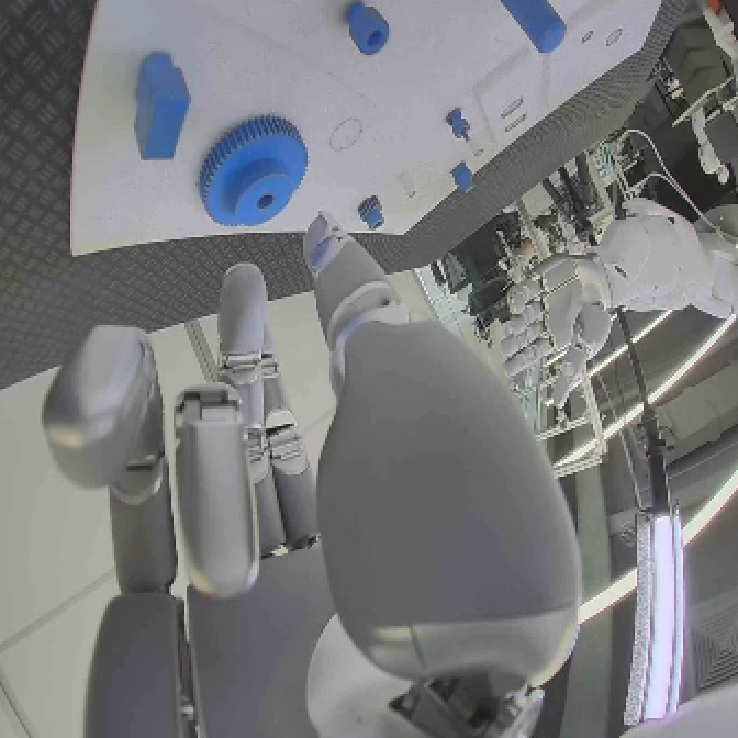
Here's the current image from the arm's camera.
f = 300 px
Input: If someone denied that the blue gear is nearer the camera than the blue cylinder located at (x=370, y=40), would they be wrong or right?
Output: right
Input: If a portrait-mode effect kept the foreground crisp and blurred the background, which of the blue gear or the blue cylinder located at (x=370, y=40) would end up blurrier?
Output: the blue gear
